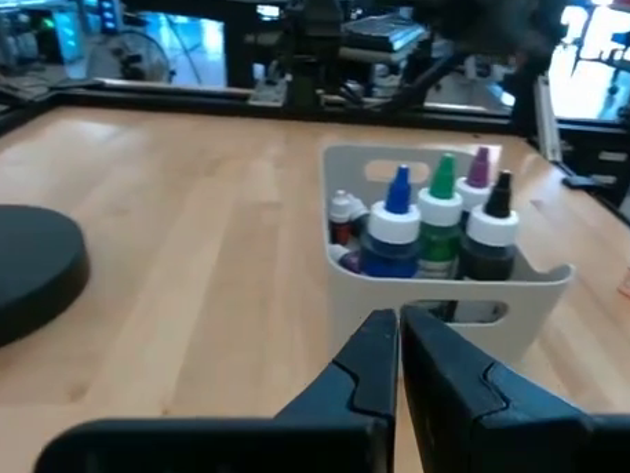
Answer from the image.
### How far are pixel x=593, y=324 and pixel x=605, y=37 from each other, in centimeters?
Around 465.8 centimeters, point to point.

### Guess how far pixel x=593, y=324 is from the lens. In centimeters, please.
About 32.1 centimeters.

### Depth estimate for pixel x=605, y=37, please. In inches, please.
I'd estimate 150.4 inches.

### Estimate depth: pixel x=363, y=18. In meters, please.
Its depth is about 1.152 meters.

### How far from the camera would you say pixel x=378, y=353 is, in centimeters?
Estimated at 7.7 centimeters.

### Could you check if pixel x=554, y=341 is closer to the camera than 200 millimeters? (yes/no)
no

